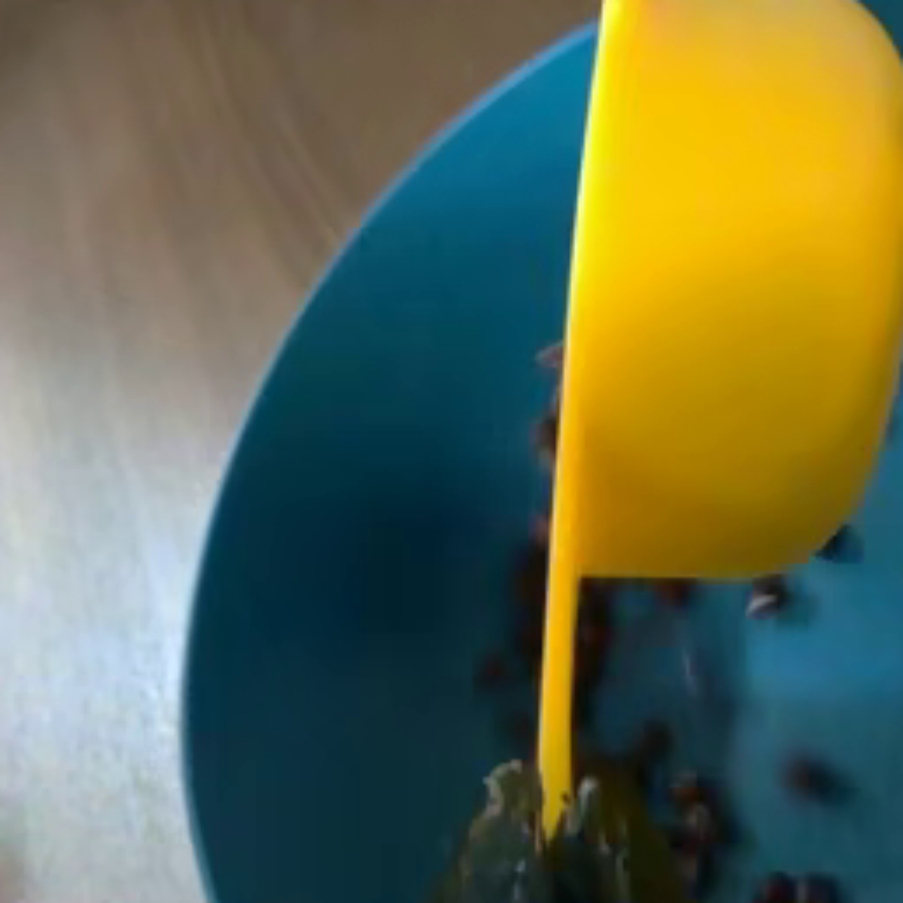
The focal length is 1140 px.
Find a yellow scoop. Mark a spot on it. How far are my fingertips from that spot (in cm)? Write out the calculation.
Where the fingertips would meet: pixel (572, 824), depth ≈ 9.5 cm
Yellow scoop: pixel (750, 134), depth ≈ 9.6 cm
Forward = object depth - fingertip depth = 9.6 - 9.5 = 0.1 cm
Right of the fingertips ≈ 1.5 cm
Down from the fingertips ≈ -5.8 cm
Total distance = √(forward² + right² + down²) = √(0.1² + 1.5² + (-5.8)²) = 6.0 cm
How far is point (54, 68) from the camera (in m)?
0.674
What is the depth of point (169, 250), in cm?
48.9
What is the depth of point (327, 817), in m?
0.185
